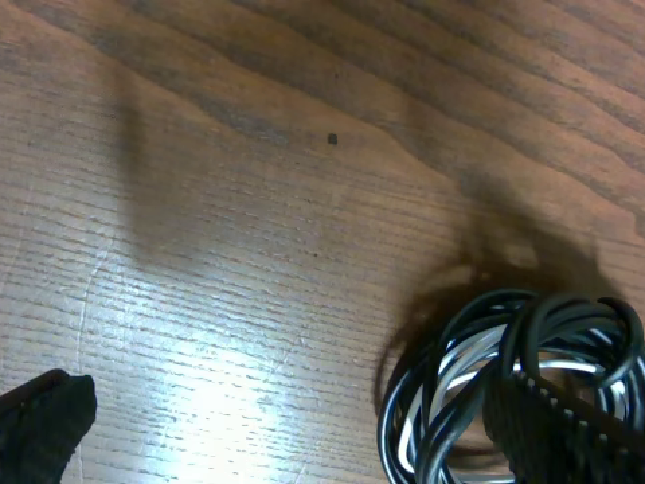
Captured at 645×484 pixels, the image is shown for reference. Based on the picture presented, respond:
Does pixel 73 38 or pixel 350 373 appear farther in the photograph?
pixel 350 373

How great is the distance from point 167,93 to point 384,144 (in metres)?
0.075

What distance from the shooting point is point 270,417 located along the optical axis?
0.173m

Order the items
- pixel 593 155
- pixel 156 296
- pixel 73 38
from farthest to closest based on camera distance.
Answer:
pixel 593 155 → pixel 156 296 → pixel 73 38

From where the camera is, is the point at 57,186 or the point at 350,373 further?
the point at 350,373

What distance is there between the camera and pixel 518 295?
16.8cm

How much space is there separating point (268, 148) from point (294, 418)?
0.107 m

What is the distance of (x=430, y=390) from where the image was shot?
15.3 cm

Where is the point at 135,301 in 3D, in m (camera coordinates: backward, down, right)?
(-0.150, 0.021, -0.067)

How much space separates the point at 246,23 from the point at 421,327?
127 mm

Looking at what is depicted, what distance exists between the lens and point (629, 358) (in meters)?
0.157

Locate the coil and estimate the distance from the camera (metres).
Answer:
(530, 344), 0.138 metres

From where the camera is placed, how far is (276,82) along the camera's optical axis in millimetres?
142

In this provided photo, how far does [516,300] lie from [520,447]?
8.4 cm

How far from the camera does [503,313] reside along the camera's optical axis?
0.160 meters

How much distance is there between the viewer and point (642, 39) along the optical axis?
0.538ft

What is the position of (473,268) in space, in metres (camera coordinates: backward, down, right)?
(-0.174, 0.010, 0.058)

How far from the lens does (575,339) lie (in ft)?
0.526
